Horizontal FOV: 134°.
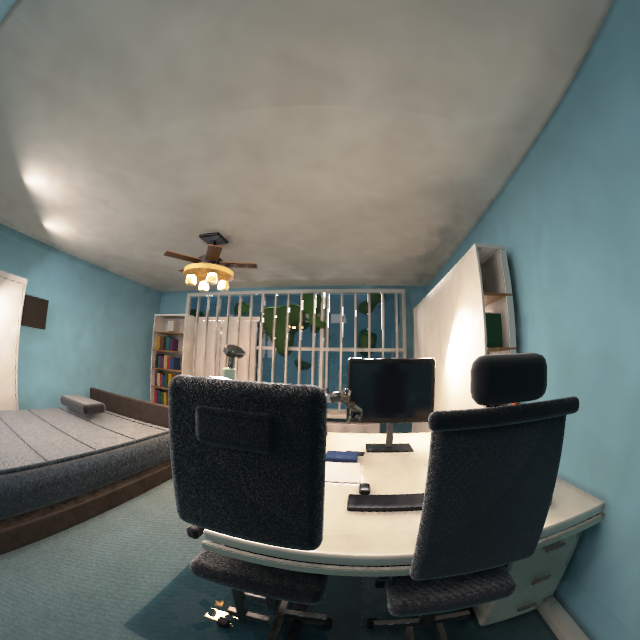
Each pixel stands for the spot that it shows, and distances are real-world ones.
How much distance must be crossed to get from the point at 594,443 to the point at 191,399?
1688 mm

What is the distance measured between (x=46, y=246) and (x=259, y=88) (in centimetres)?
369.0

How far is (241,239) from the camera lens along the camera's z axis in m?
2.831

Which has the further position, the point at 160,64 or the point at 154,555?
the point at 154,555

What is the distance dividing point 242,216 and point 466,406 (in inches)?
97.93

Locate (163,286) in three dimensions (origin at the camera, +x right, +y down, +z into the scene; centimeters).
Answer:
(-303.7, -65.0, 468.8)

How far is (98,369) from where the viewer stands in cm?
337.6

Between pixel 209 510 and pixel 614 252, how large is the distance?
6.057ft

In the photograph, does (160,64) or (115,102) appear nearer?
(160,64)

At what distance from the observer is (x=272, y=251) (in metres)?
3.179

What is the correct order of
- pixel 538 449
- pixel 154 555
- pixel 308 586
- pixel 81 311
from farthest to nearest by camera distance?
pixel 81 311
pixel 154 555
pixel 308 586
pixel 538 449

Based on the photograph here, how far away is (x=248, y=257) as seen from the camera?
3366mm

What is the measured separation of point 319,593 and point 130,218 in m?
3.140

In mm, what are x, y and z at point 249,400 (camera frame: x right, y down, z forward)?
(-193, 221, 711)

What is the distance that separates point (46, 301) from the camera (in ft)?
7.710

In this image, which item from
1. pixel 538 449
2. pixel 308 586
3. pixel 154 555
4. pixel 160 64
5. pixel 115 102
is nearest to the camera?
pixel 538 449

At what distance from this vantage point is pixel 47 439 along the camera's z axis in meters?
1.365

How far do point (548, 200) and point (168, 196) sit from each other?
2748mm

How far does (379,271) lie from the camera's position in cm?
379.0

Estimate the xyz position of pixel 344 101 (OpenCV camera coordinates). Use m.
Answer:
(0.127, -1.129, 1.095)

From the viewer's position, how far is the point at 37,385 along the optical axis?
217.0 centimetres

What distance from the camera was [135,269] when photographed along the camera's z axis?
11.970 feet

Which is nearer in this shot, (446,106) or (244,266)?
(446,106)
